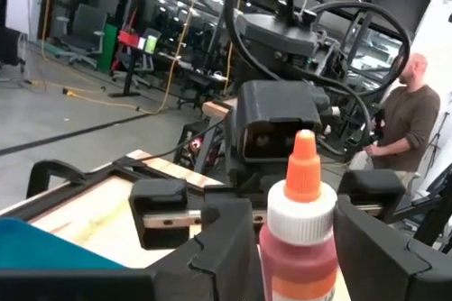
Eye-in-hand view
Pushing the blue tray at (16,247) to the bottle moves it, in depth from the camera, closer
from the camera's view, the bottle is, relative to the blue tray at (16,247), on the right.
